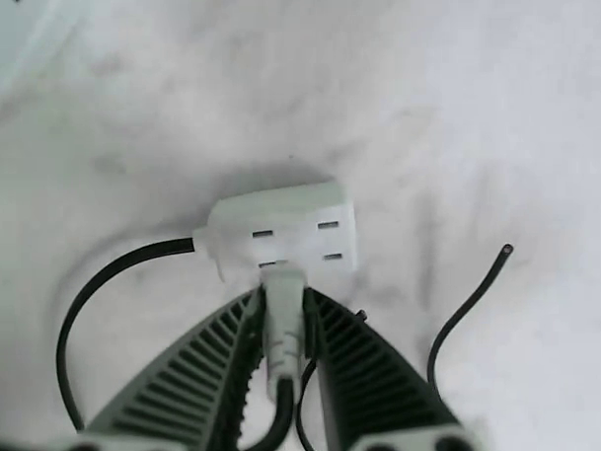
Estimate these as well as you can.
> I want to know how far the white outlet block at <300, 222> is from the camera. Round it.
17 centimetres
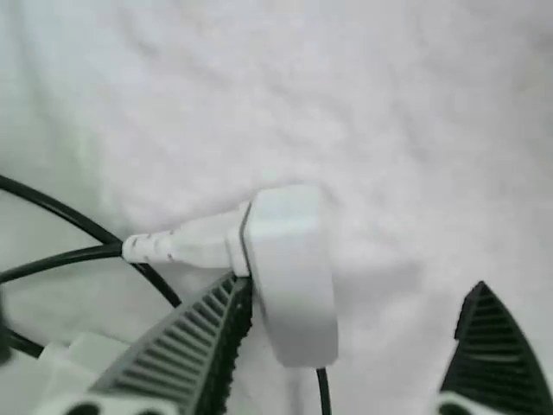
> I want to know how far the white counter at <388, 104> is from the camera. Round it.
12 centimetres
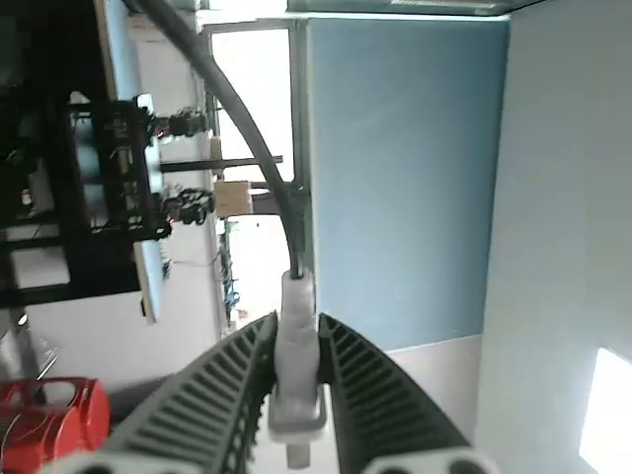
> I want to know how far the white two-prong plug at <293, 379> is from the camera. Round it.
11 centimetres
